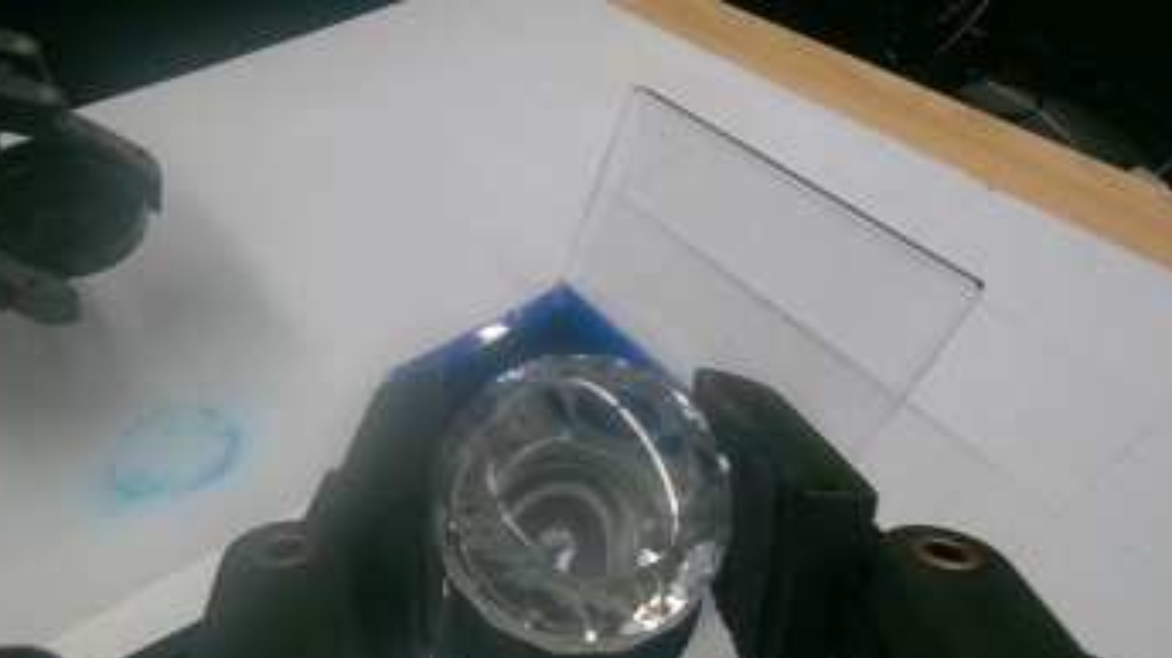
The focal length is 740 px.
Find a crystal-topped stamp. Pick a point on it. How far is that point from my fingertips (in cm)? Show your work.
Where the fingertips would meet: at (568, 452), depth ≈ 11.2 cm
Crystal-topped stamp: at (580, 509), depth ≈ 8.6 cm
Ahead = object depth - fingertip depth = 8.6 - 11.2 = -2.6 cm
Right of the fingertips ≈ -0.1 cm
Down from the fingertips ≈ 0.5 cm
Total distance = sqrt(ahead^2 + right^2 + down^2) = sqrt((-2.6)^2 + (-0.1)^2 + 0.5^2) = 2.6 cm
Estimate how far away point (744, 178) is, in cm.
24.6
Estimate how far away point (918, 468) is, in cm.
26.5
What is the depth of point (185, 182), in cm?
39.9
